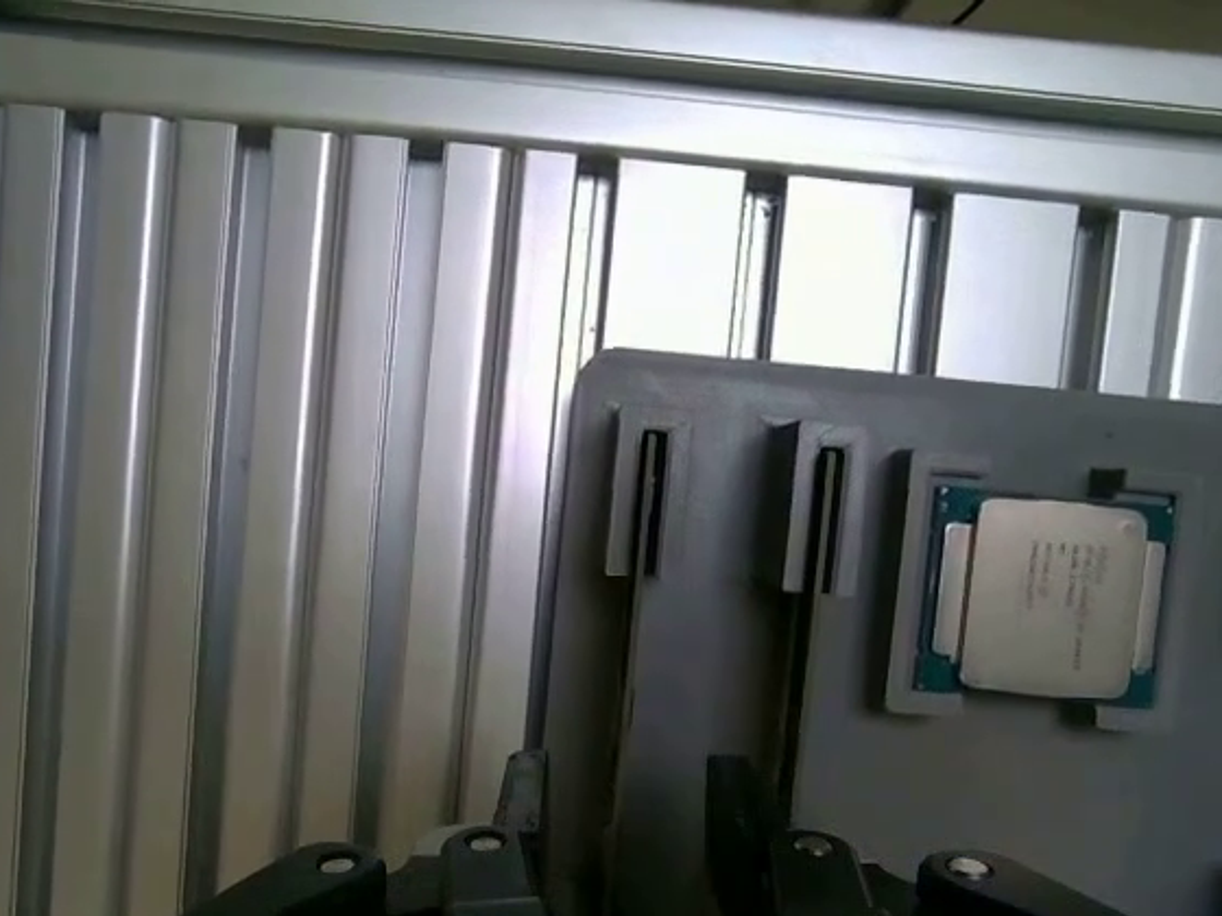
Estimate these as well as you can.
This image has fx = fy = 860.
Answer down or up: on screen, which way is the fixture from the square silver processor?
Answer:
down
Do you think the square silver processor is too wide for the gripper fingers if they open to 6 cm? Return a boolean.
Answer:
false
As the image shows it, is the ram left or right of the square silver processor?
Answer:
left
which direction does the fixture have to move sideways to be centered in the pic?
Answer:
left
